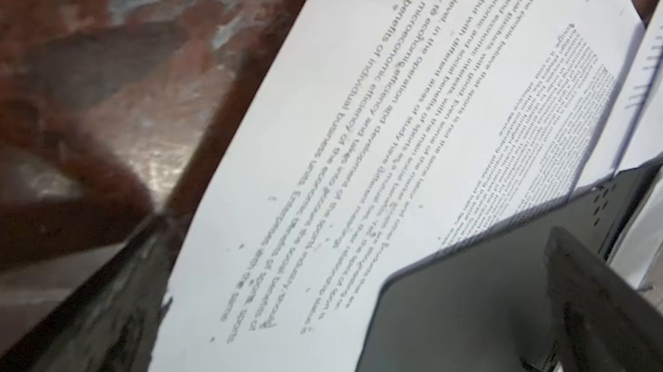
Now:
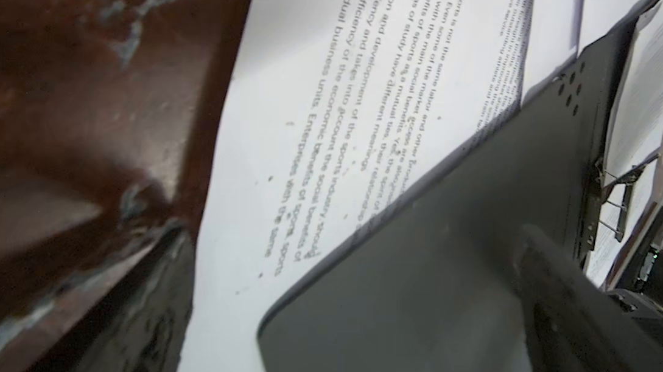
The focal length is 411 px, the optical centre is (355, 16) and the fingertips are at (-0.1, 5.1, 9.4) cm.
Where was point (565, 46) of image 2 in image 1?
[607, 165]
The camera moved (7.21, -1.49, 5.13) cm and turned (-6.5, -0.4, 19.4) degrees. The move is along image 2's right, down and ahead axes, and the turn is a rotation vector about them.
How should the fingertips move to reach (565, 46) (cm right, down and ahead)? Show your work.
Match in image 1: (607, 165)
Lens distortion: small
With the camera's turn undone = (607, 165) rotated by (6.5, 0.4, -19.4) degrees = (632, 26)
Shift in x = 632 − 565 = 67 px
Pixels from centre = 632 − 355 = 277 px
Depth = (focal length × move right − pixels from centre × move ahead) ÷ shift = (411 × 7.21 − 277 × 5.13) ÷ 67 = (2963.31 − 1421.01) ÷ 67 = 1542.3 ÷ 67 = 23.0 cm
Right of the camera = (x − centre x) × depth ÷ focal length = (565 − 355) × 23.0 ÷ 411 = 11.8 cm
Down from the camera = (y − centre y) × depth ÷ focal length = (46 − 16) × 23.0 ÷ 411 = 1.7 cm
From the fingertips = (right, down, depth) − fingertips = (11.8, 1.7, 23.0) − (-0.1, 5.1, 9.4) = (11.9, -3.4, 13.6) cm
Would the fingertips close on that exact spot? no
